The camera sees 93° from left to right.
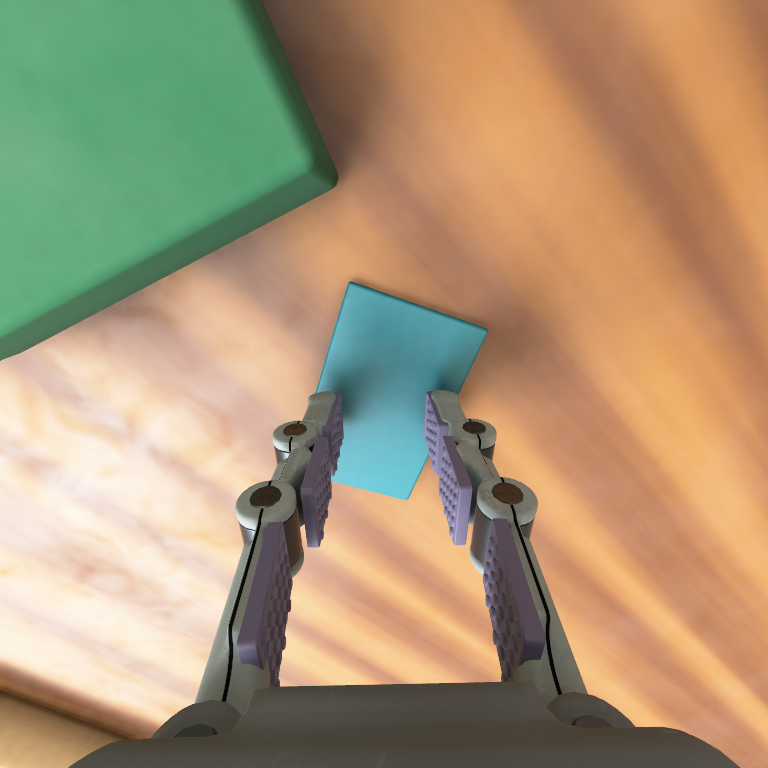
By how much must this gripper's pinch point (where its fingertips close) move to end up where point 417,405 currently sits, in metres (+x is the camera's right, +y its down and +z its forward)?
(0.015, -0.011, 0.022)

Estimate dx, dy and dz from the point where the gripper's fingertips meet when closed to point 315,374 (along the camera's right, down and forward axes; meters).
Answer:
(-0.030, -0.025, 0.018)

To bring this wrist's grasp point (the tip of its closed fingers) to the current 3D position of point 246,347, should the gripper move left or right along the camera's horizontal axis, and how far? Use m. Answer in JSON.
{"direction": "left", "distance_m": 0.058}

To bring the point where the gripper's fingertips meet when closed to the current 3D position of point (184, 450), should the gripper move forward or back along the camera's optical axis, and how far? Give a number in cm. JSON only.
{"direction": "forward", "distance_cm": 3.4}

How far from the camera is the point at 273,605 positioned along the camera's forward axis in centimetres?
7.3

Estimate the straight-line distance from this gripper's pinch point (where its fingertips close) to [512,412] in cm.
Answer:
6.6

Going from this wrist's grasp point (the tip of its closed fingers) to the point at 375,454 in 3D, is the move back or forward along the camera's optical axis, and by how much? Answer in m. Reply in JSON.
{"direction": "forward", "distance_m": 0.033}

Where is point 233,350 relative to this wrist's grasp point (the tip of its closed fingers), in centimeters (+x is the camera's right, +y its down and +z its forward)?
(-6.3, -3.5, 1.3)

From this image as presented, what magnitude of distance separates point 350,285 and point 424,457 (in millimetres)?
86

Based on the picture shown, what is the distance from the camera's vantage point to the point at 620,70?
11.5 cm

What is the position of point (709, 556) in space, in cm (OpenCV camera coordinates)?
(18.7, 9.9, 20.8)

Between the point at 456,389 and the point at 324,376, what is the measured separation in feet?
0.188

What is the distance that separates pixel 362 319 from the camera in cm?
14.4

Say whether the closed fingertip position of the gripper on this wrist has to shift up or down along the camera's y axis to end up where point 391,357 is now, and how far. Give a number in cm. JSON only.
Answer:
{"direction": "up", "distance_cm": 3.2}

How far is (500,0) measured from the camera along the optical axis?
108 millimetres

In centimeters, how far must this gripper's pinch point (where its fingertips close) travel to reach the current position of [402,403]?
2.6

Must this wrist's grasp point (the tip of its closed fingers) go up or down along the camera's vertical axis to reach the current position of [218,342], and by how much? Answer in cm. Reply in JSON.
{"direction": "up", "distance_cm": 3.8}

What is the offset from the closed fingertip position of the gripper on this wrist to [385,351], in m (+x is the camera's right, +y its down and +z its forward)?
(0.000, -0.034, 0.011)

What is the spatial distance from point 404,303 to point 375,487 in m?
0.092

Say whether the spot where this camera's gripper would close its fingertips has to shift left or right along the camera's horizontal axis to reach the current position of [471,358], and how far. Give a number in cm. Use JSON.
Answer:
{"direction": "right", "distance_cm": 3.7}
